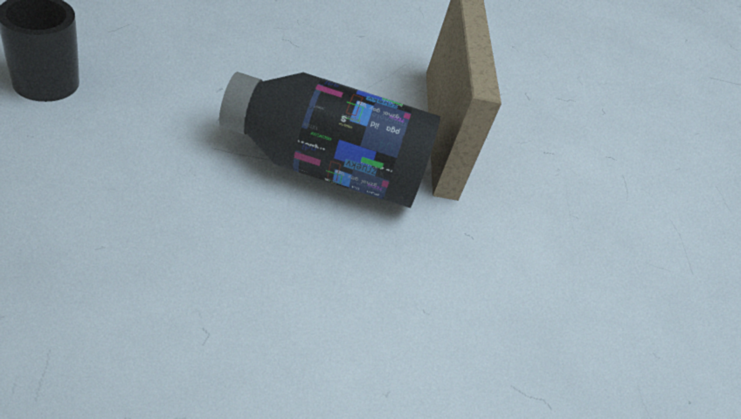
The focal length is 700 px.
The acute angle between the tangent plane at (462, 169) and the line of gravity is 0 deg.
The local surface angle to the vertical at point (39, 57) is 1 deg.
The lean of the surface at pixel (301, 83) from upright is 88 deg.
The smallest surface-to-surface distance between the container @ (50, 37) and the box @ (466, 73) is 199 millimeters.
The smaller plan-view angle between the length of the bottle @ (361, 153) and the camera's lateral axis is 13 deg.
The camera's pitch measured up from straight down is 45 deg.
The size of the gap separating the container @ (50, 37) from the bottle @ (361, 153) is 84 millimeters.
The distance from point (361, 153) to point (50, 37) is 163 millimeters.
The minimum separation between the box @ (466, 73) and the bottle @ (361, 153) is 6 millimeters.
